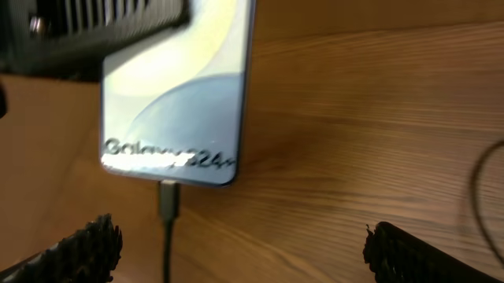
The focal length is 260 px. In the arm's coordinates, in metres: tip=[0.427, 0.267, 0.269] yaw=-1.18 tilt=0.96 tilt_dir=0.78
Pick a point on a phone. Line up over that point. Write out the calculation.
Phone: at (174, 82)
Where the gripper would land: (356, 251)
Gap right in the picture ~ -0.030 m
Gap up in the picture ~ 0.067 m
Picture right, in the arm's axes = (cos(yaw), sin(yaw)) = (cos(-1.18), sin(-1.18)) = (0.381, -0.925)
Picture up, in the arm's axes = (-sin(yaw), cos(yaw)) = (0.925, 0.381)
Move = gap right * picture right + gap up * picture up = -0.030 * (0.381, -0.925) + 0.067 * (0.925, 0.381) = (0.051, 0.053) m
Goal = tip + move = (0.427, 0.267) + (0.051, 0.053) = (0.478, 0.320) m
Length of the move = sqrt(0.051**2 + 0.053**2) = 0.074 m
Already lined up (within 0.02 m)? 0.074 >= 0.02, so no
